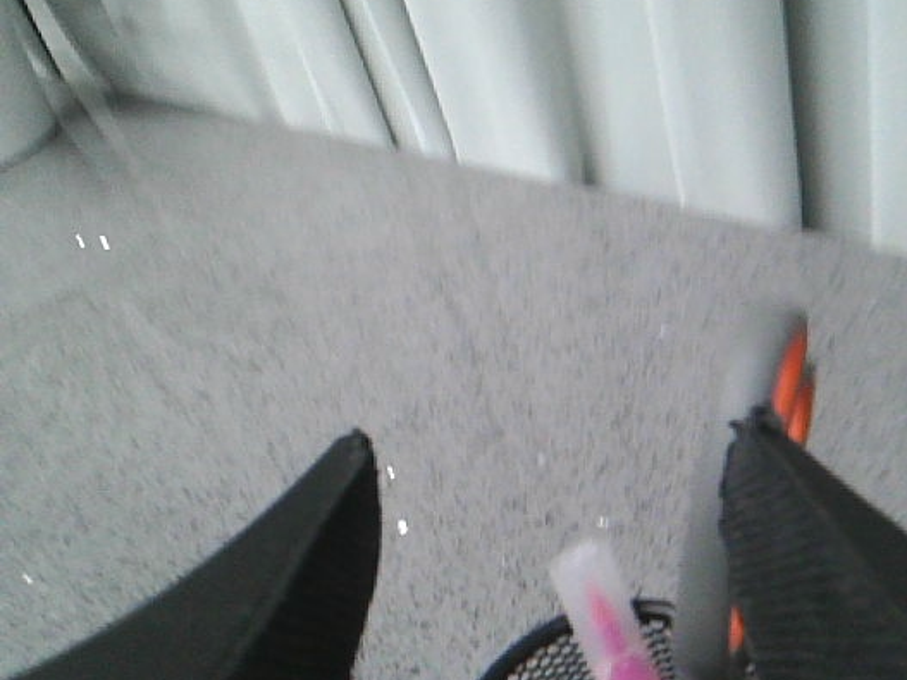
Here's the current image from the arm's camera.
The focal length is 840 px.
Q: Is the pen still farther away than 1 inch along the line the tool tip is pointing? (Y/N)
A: Y
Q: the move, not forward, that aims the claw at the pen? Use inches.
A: Right by 0.4 inches, down by 3.0 inches
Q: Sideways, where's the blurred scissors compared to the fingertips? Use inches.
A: Right by 1.8 inches
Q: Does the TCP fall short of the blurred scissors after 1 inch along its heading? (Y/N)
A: Y
